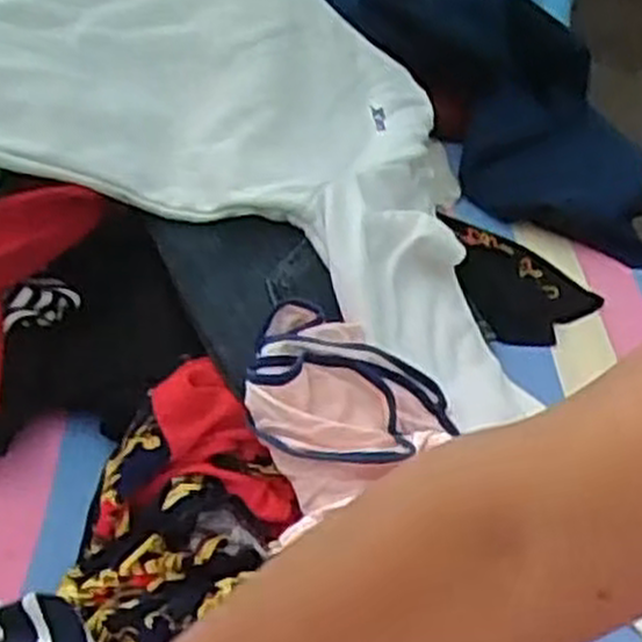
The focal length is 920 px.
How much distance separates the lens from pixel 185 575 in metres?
0.524

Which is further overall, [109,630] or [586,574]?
[109,630]

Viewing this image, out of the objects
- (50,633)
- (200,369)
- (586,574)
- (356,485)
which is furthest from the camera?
(200,369)

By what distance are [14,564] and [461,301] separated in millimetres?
390

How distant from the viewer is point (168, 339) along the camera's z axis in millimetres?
667

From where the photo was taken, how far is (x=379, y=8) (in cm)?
92.5

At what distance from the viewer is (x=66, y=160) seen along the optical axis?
2.218 feet

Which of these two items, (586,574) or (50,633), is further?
(50,633)

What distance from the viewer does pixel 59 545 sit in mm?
606

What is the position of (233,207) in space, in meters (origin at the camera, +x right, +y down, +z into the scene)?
(-0.065, -0.083, 0.698)

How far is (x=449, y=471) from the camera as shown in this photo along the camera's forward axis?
0.993ft

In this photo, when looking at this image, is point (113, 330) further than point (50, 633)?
Yes

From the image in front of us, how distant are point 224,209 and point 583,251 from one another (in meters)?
0.381

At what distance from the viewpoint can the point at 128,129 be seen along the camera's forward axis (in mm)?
700

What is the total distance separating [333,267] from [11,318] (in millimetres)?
234

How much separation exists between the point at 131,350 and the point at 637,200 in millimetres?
551

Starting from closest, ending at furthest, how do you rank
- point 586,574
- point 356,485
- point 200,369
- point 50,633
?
point 586,574
point 50,633
point 356,485
point 200,369

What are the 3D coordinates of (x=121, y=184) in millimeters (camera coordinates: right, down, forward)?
(-148, -99, 688)

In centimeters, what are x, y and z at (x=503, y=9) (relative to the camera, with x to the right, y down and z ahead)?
(19.9, -33.8, 105.6)

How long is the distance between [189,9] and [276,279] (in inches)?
9.32

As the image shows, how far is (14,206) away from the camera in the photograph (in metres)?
0.642

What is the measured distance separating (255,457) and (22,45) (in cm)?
35.9

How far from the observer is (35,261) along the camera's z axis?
655mm
